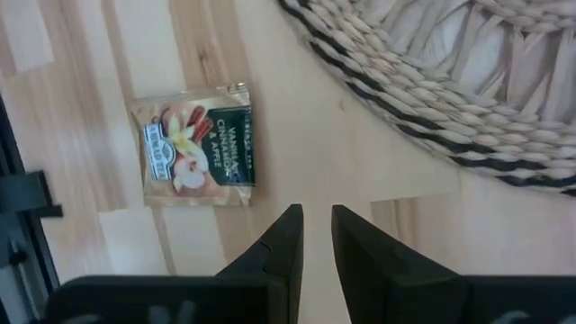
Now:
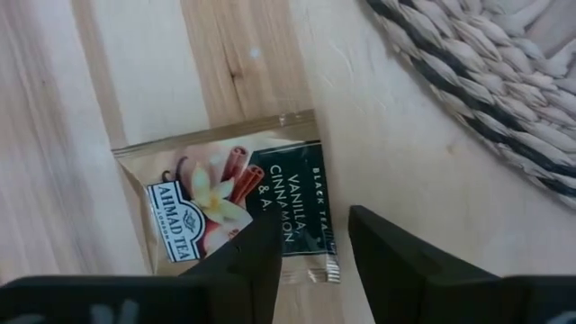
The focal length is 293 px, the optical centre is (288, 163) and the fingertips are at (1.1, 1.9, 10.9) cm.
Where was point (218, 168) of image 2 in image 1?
[185, 118]
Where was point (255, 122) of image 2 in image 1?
[213, 89]
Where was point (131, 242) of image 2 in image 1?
[135, 168]
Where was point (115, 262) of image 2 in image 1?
[124, 183]
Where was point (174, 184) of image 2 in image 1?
[158, 125]
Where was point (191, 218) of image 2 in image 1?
[167, 149]
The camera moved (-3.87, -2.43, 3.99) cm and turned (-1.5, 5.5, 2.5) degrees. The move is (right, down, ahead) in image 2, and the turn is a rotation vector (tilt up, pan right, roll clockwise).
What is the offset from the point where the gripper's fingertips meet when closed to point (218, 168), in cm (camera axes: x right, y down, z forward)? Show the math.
Match in image 1: (185, 118)
Lens distortion: small
With the camera's turn undone = (185, 118) rotated by (1.5, -5.5, -2.5) degrees = (150, 114)
Disparity in x = 150 − 218 = -68 px
Pixels from centre = 150 − 288 = -138 px
Depth = (focal length × move right − pixels from centre × move ahead) / disparity = (293 × (-3.87) − (-138) × 3.99) / (-68) = (-1133.91 − (-550.62)) / (-68) = -583.29 / (-68) = 8.6 cm
Right of the camera = (x − centre x) × depth / focal length = (218 − 288) × 8.6 / 293 = -2.1 cm
Down from the camera = (y − centre y) × depth / focal length = (168 − 163) × 8.6 / 293 = 0.1 cm
From the fingertips = (right, down, depth) − fingertips = (-2.1, 0.1, 8.6) − (1.1, 1.9, 10.9) = (-3.2, -1.8, -2.3) cm
Between the fingers? no
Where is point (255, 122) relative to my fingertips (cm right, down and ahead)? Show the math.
Match in image 1: (213, 89)
Lens distortion: small
With the camera's turn undone = (213, 89) rotated by (1.5, -5.5, -2.5) degrees = (178, 82)
Disparity in x = 178 − 255 = -77 px
Pixels from centre = 178 − 288 = -110 px
Depth = (focal length × move right − pixels from centre × move ahead) / disparity = (293 × (-3.87) − (-110) × 3.99) / (-77) = (-1133.91 − (-438.9)) / (-77) = -695.01 / (-77) = 9.0 cm
Right of the camera = (x − centre x) × depth / focal length = (255 − 288) × 9.0 / 293 = -1.0 cm
Down from the camera = (y − centre y) × depth / focal length = (122 − 163) × 9.0 / 293 = -1.3 cm
From the fingertips = (right, down, depth) − fingertips = (-1.0, -1.3, 9.0) − (1.1, 1.9, 10.9) = (-2.1, -3.2, -1.9) cm
Between the fingers? no
